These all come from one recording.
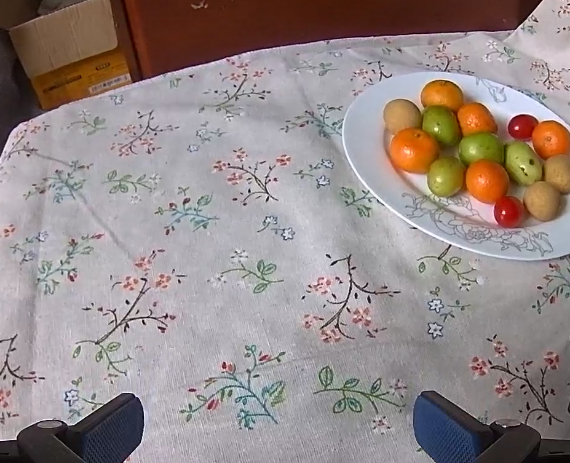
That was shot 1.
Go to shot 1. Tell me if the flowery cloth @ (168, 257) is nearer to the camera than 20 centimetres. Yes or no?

no

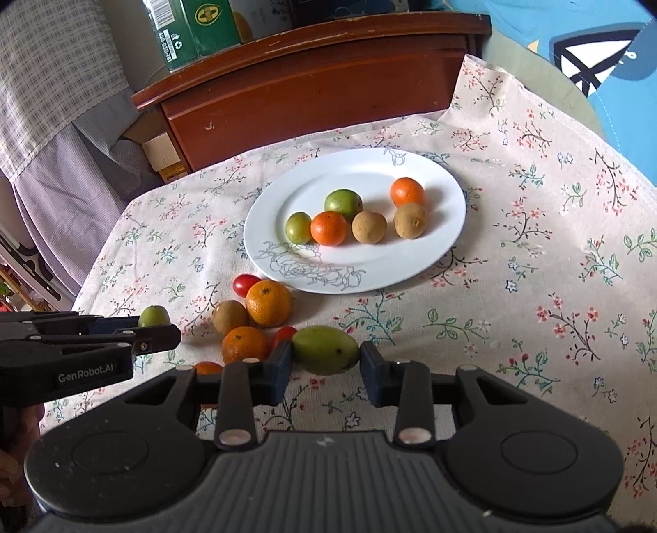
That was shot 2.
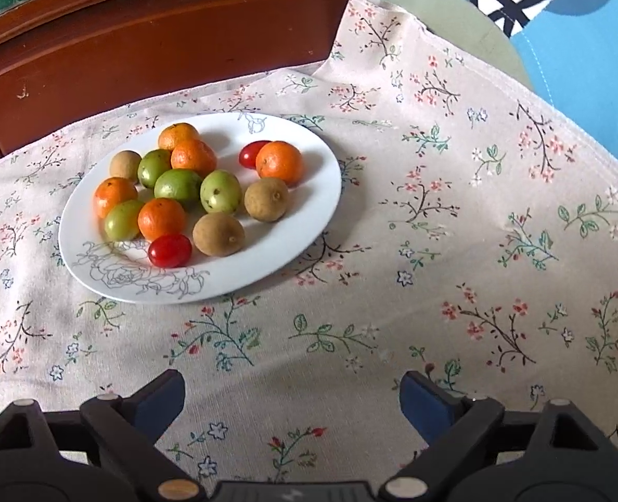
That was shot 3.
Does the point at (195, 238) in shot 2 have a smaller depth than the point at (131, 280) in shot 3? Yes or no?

no

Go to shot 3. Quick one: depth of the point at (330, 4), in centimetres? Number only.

35.0

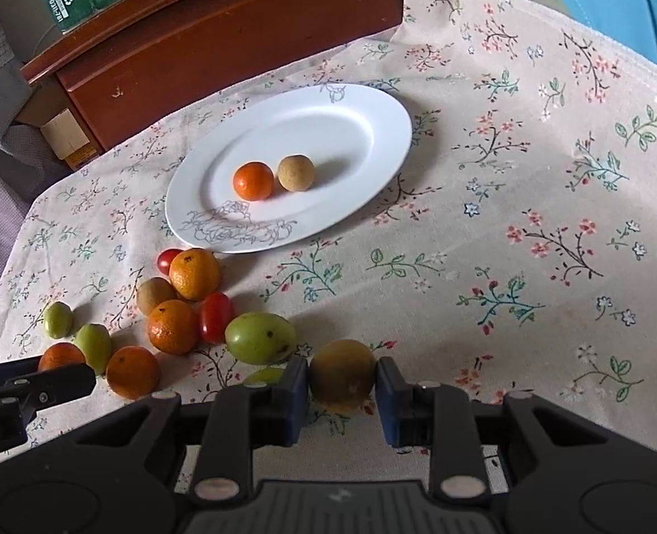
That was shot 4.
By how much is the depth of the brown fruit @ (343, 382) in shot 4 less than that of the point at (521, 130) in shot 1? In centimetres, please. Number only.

18.5

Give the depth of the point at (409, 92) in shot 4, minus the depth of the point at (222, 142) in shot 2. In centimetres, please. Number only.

-5.7

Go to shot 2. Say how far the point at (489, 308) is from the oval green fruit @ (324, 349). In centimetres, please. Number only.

12.4

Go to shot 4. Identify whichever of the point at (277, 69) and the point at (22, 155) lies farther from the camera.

point at (22, 155)

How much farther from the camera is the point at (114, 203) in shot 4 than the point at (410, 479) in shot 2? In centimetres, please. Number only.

34.6

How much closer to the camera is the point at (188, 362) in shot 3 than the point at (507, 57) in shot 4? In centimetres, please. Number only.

11.6

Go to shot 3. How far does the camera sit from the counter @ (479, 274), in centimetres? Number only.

21.6

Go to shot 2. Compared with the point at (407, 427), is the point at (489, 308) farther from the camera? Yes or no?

yes

